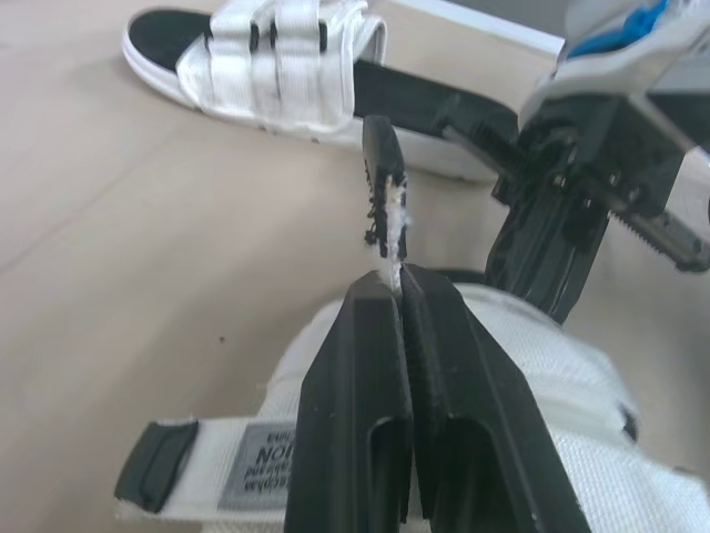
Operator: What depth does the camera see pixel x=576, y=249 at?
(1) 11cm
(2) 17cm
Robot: (2) 17cm
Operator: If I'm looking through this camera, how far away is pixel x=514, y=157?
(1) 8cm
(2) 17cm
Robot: (2) 17cm
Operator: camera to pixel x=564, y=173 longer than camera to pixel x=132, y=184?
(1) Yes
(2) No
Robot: (2) No
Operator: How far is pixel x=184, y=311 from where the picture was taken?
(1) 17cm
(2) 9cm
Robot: (1) 17cm
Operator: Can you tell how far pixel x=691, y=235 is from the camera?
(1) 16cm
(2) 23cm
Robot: (1) 16cm
